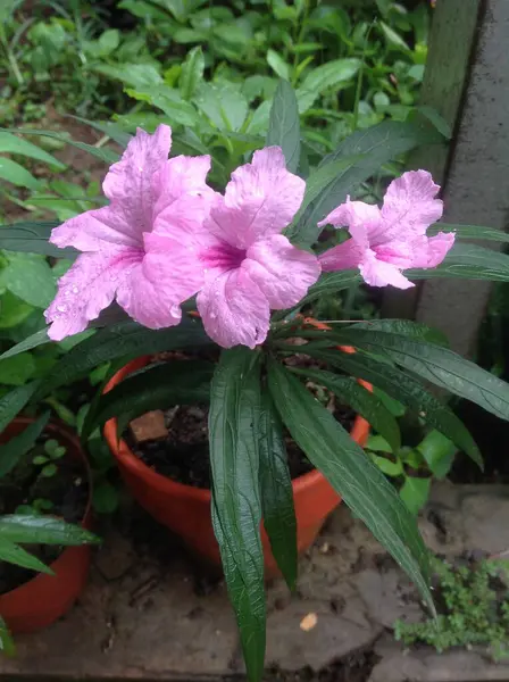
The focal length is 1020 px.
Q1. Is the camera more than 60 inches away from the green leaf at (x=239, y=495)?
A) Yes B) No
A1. B

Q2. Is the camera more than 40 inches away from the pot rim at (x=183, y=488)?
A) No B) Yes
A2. A

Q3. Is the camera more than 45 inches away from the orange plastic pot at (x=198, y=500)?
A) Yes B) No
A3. B

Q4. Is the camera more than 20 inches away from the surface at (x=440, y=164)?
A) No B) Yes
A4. B

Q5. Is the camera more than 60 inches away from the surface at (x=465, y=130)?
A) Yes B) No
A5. B

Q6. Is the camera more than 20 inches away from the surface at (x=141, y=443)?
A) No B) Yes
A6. B

